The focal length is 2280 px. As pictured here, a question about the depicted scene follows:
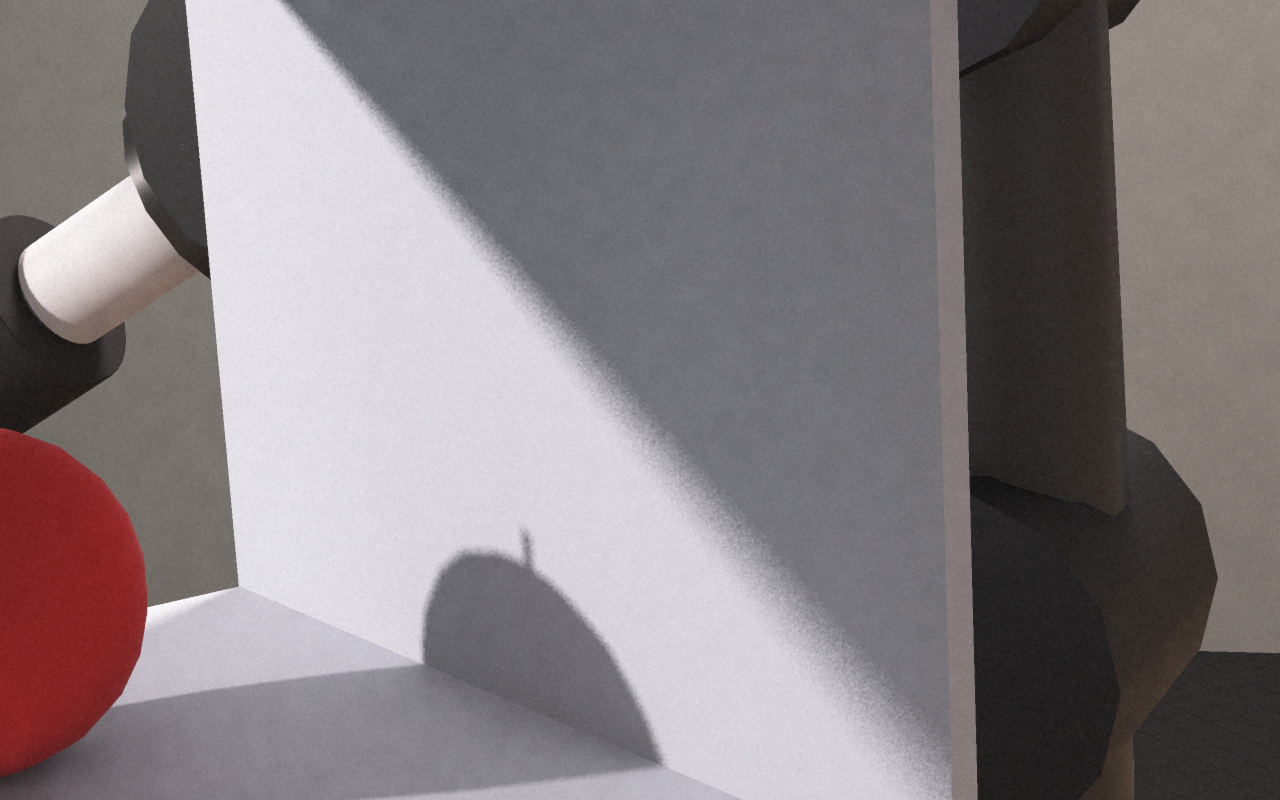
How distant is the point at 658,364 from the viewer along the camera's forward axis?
0.440m

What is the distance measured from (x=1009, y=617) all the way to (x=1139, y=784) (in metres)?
2.590

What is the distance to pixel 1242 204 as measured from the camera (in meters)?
3.472

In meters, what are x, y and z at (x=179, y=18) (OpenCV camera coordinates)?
(-0.144, -0.120, 0.714)

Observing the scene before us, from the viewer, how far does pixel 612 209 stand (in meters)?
0.444

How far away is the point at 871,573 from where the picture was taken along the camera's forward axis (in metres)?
0.399

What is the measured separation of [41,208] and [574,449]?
368.4cm

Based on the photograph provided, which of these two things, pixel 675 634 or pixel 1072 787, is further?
pixel 1072 787

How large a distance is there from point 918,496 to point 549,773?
4.54 inches

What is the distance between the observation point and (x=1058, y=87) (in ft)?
1.990

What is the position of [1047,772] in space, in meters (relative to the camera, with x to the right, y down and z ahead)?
(0.109, 0.100, 0.609)

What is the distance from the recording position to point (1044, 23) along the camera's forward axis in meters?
0.590

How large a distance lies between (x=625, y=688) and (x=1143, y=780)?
275.9cm

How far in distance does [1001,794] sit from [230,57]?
0.923 ft

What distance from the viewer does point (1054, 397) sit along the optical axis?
61.9 centimetres

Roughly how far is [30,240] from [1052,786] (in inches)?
16.64

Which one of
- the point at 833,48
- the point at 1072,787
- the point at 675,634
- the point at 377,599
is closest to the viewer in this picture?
the point at 833,48

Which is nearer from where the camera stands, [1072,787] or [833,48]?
[833,48]

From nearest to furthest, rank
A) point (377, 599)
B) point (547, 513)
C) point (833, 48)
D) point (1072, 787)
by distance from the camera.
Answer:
point (833, 48)
point (547, 513)
point (377, 599)
point (1072, 787)

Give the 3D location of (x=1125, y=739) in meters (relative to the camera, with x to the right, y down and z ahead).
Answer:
(0.132, 0.093, 0.622)

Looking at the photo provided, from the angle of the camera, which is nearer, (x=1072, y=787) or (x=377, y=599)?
(x=377, y=599)

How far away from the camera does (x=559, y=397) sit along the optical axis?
1.542 feet

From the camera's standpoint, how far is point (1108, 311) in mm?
630
